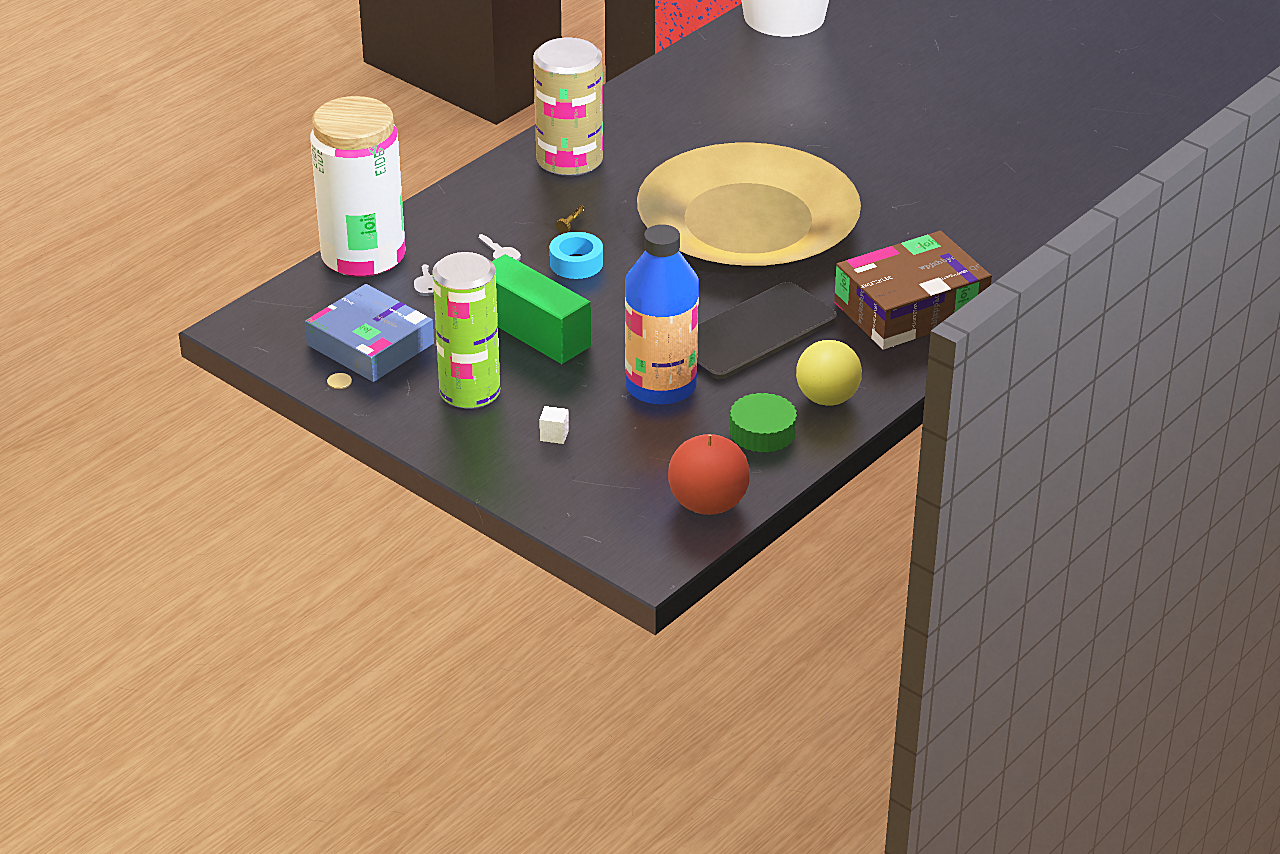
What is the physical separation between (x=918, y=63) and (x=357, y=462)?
120.1 cm

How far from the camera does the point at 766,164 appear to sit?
2.51 m

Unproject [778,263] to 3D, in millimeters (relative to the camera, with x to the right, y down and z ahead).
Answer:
(127, -150, 2364)

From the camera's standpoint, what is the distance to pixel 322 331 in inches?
89.43

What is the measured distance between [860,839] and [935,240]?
3.088 feet

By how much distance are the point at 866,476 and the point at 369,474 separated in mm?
689

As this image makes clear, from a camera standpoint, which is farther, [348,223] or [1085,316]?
[348,223]

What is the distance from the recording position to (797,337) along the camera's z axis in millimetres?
2300

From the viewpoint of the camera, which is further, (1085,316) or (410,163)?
(410,163)

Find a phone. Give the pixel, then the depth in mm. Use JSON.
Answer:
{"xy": [759, 329], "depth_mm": 2306}

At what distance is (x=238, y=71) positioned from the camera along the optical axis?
4417 mm

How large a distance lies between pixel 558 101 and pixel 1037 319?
85.0 centimetres

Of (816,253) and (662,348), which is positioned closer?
(662,348)

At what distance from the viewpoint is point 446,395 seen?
2.22 m

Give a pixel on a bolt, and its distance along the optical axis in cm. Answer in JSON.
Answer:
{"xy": [565, 223], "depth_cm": 243.2}

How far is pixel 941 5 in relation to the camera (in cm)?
279.0

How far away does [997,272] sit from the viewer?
2.39 m

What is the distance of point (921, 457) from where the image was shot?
1718 millimetres

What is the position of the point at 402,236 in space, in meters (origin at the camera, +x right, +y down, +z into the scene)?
(-0.221, -0.177, 2.386)
